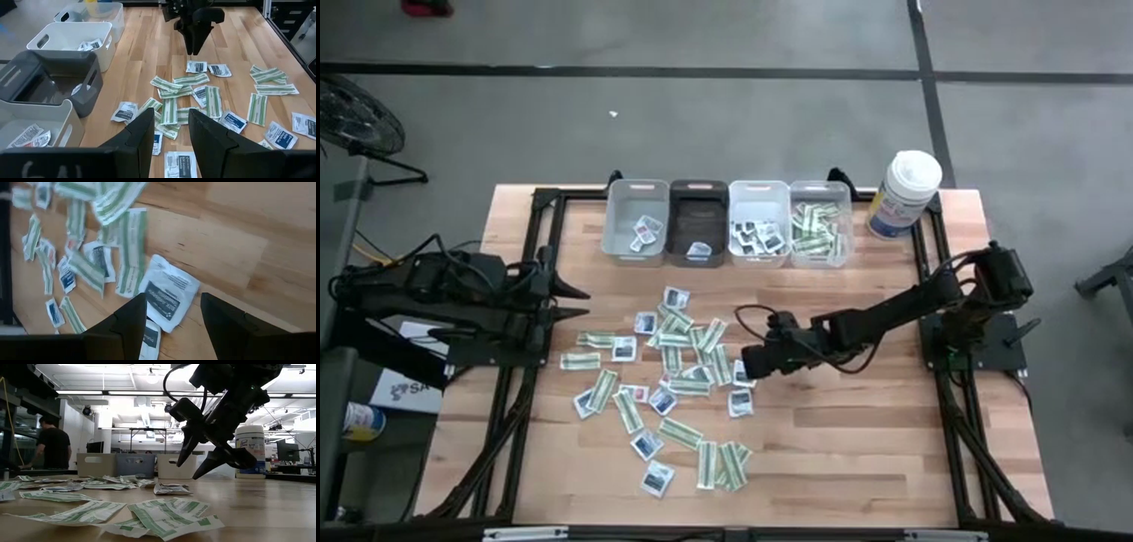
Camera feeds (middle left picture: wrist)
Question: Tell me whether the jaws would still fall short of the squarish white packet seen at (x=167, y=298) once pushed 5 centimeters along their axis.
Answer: no

